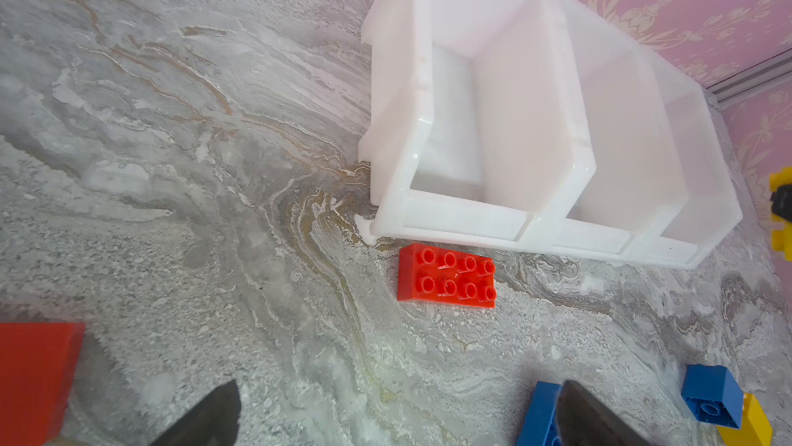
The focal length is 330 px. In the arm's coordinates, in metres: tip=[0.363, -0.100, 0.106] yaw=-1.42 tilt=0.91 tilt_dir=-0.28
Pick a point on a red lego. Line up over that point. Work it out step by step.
Red lego: pixel (20, 380)
Where the gripper would land: (309, 371)
Gap right in the picture ≈ -0.106 m
Gap up in the picture ≈ 0.003 m
Picture right, in the arm's axes = (cos(yaw), sin(yaw)) = (cos(-1.42), sin(-1.42)) = (0.150, -0.989)
Picture up, in the arm's axes = (-sin(yaw), cos(yaw)) = (0.989, 0.150)
Move = gap right × picture right + gap up × picture up = -0.106 × (0.150, -0.989) + 0.003 × (0.989, 0.150) = (-0.013, 0.105) m
New position = tip + move = (0.363, -0.100) + (-0.013, 0.105) = (0.350, 0.005) m
Length of the move = √((-0.013)² + 0.105²) = 0.106 m
Lined up before the move (within 0.02 m)? 0.106 ≥ 0.02, so no
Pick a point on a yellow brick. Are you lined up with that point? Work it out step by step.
Yellow brick: pixel (751, 437)
Where the gripper would land: (309, 371)
Gap right in the picture ≈ 0.425 m
Gap up in the picture ≈ -0.073 m
Picture right, in the arm's axes = (cos(yaw), sin(yaw)) = (cos(-1.42), sin(-1.42)) = (0.150, -0.989)
Picture up, in the arm's axes = (-sin(yaw), cos(yaw)) = (0.989, 0.150)
Move = gap right × picture right + gap up × picture up = 0.425 × (0.150, -0.989) + (-0.073) × (0.989, 0.150) = (-0.008, -0.431) m
New position = tip + move = (0.363, -0.100) + (-0.008, -0.431) = (0.355, -0.531) m
Length of the move = √((-0.008)² + (-0.431)²) = 0.431 m
Lined up (within 0.02 m)? 0.431 ≥ 0.02, so no
